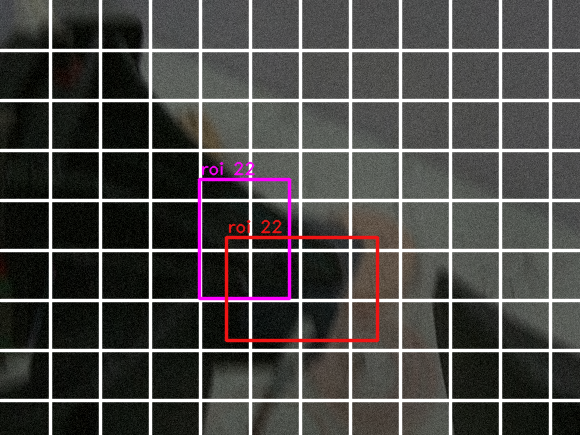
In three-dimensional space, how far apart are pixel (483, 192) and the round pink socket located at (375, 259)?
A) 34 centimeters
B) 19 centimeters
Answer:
B
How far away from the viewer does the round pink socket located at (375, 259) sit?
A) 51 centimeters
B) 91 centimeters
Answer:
A
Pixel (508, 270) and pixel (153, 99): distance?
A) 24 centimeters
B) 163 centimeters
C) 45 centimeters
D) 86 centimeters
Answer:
C
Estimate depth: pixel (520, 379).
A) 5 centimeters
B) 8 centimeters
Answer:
B
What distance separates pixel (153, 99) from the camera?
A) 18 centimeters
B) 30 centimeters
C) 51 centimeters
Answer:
A
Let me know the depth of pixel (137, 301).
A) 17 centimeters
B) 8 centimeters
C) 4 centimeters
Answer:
A
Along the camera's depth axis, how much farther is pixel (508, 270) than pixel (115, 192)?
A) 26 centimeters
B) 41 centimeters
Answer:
B
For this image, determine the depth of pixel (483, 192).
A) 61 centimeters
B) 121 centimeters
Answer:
A
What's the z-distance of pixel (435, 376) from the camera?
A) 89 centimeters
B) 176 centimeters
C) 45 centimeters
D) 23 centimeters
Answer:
C
